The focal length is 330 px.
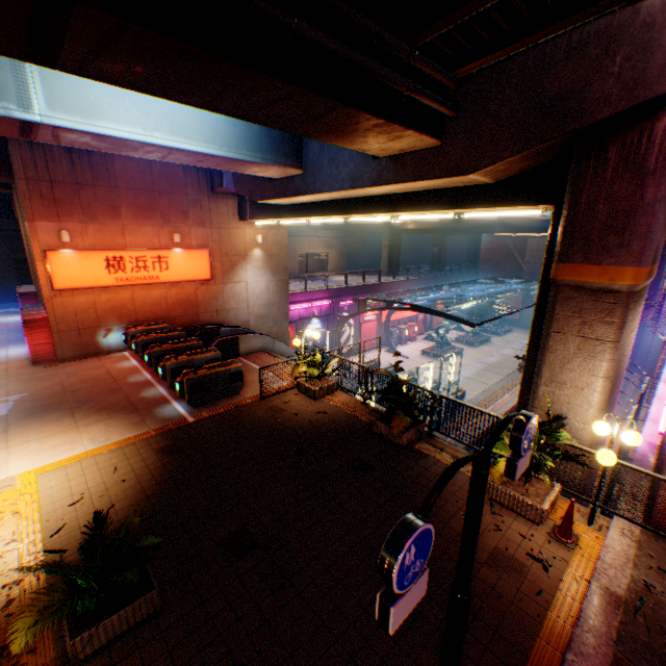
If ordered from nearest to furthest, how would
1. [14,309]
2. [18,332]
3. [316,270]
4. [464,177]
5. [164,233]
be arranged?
[464,177], [164,233], [18,332], [14,309], [316,270]

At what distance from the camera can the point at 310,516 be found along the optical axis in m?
6.66

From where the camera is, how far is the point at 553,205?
7855 millimetres

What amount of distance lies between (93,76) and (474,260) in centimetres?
7242

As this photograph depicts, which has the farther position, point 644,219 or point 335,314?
point 335,314

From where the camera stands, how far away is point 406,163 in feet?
29.1

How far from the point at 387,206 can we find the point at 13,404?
13.9m

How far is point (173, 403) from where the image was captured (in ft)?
36.4

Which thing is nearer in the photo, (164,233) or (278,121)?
(278,121)

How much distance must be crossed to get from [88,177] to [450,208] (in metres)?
14.5

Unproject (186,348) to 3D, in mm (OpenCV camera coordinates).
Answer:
(-6023, 622, 13719)

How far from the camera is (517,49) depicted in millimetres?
6582

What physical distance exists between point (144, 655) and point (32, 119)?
32.9 ft

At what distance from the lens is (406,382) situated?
362 inches

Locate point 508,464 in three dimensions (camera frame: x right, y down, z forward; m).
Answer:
(2.30, 1.73, 4.37)

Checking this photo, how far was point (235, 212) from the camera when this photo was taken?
18391 millimetres

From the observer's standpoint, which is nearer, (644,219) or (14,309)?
(644,219)

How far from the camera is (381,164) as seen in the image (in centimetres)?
944

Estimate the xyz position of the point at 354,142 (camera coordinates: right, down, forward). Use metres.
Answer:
(0.52, -4.70, 8.19)

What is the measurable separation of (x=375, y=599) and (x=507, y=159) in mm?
8651

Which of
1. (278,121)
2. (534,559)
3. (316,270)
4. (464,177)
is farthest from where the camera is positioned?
(316,270)

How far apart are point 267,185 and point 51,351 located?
11.7 meters

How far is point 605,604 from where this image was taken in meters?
5.08
